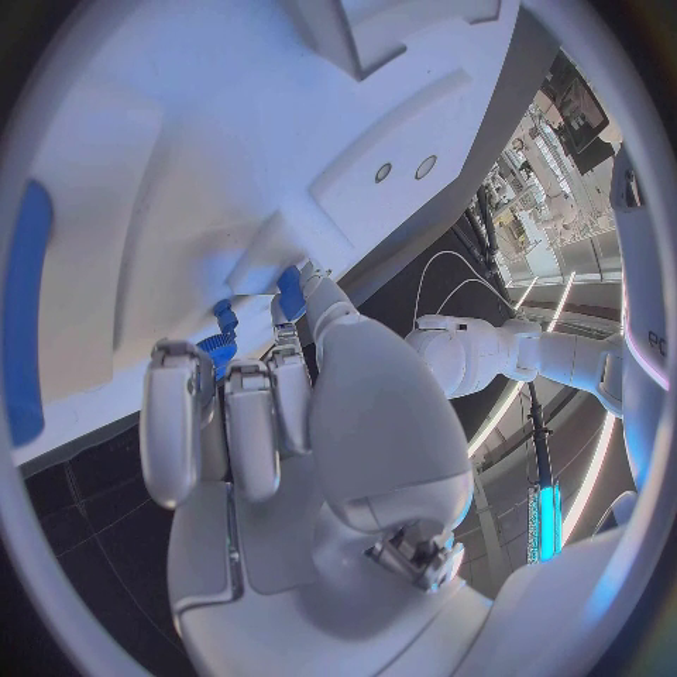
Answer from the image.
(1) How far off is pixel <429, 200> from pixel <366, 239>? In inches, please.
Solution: ~4.6 in.
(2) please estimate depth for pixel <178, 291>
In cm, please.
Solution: ~8.1 cm.
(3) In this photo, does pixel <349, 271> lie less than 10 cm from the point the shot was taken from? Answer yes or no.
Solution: No.
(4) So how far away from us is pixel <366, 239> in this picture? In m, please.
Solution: ~0.182 m.
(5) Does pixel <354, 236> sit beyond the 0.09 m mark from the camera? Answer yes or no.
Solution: Yes.
